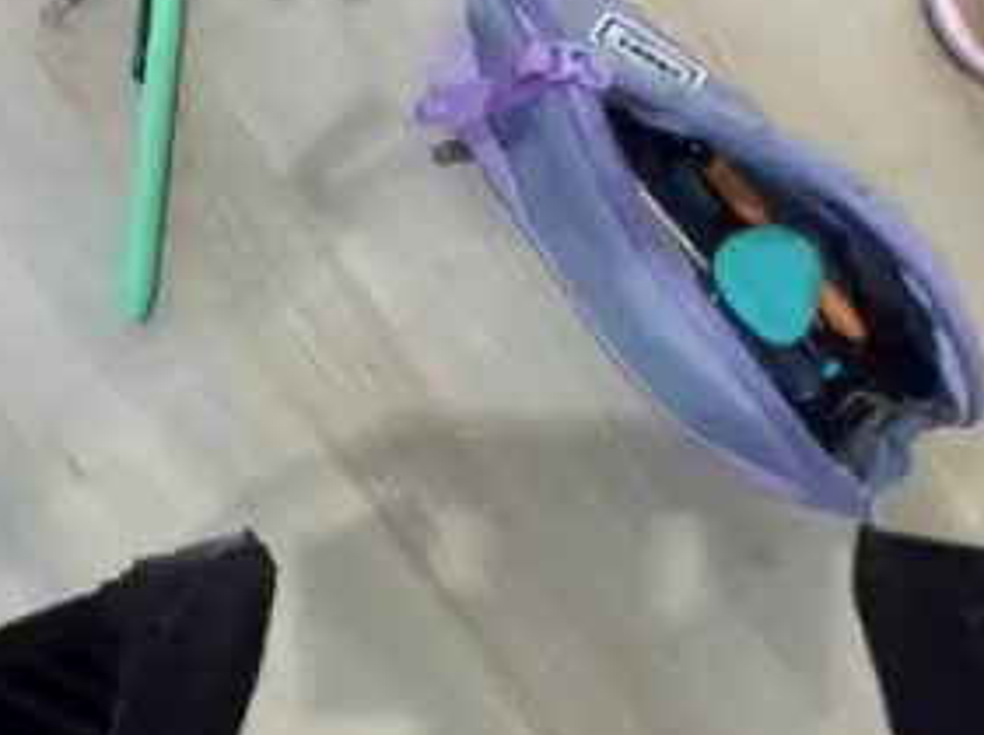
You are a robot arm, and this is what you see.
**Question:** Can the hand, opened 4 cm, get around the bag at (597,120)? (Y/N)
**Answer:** N.

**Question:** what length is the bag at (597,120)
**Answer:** 21.8 cm.

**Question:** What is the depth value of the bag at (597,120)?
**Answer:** 37.0 cm.

